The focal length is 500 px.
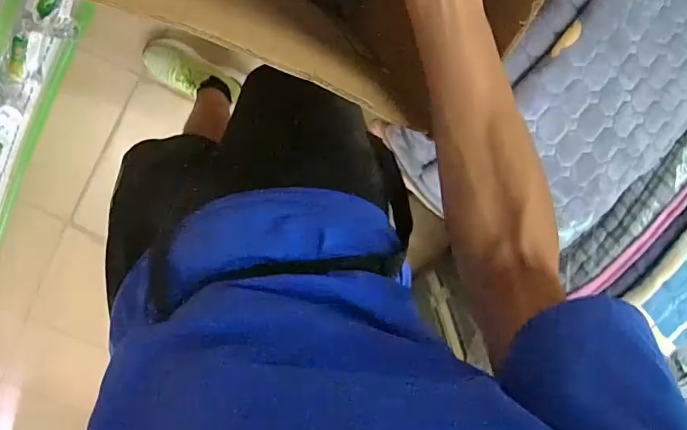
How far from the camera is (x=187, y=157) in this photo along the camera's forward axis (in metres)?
0.653

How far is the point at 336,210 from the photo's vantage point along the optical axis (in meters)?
0.459

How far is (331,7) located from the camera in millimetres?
726

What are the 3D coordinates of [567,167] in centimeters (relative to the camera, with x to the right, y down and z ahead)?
(47.0, -10.6, 94.3)

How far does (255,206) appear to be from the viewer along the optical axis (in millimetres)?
441

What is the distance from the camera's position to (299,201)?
45.6cm

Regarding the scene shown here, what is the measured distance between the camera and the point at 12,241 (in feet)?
4.881

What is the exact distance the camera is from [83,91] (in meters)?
1.163

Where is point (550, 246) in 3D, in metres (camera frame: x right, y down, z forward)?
(0.152, 0.017, 0.334)

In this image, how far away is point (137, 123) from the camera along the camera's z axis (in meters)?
1.302

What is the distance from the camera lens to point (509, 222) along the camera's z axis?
0.332 m
